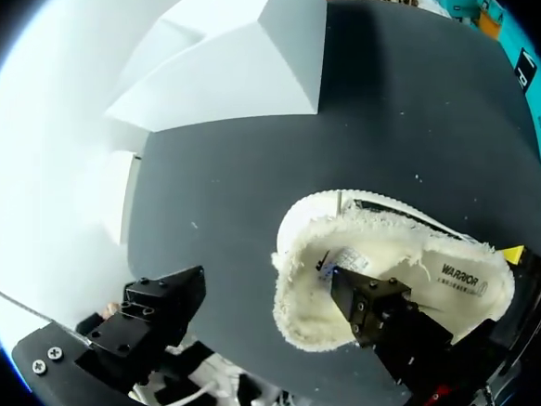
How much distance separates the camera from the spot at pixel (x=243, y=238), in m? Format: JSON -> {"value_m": 0.239}
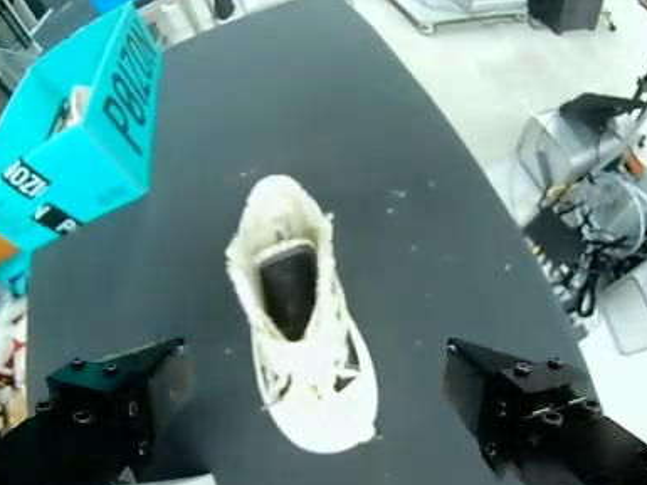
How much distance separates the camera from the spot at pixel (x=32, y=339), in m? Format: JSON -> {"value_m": 0.387}
